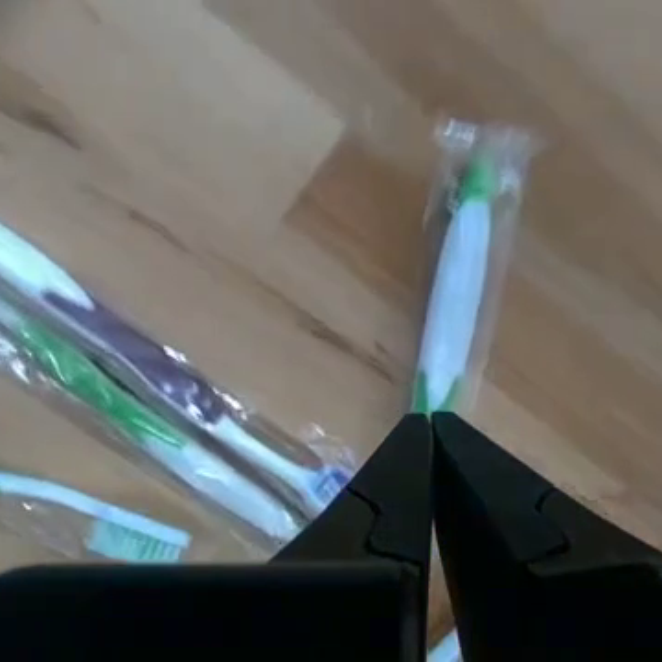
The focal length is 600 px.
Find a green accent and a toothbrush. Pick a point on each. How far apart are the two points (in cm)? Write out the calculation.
Green accent: pixel (57, 355), depth ≈ 18.2 cm
Toothbrush: pixel (125, 536), depth ≈ 21.0 cm
Difference in the image plane ≈ 6.6 cm
Depth difference = 21.0 - 18.2 = 2.8 cm
Total distance = sqrt(difference in the image plane^2 + depth difference^2) = sqrt(6.6^2 + 2.8^2) = 7.2 cm
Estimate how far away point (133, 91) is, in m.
0.158
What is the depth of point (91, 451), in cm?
19.8
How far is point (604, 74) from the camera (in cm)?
15.2
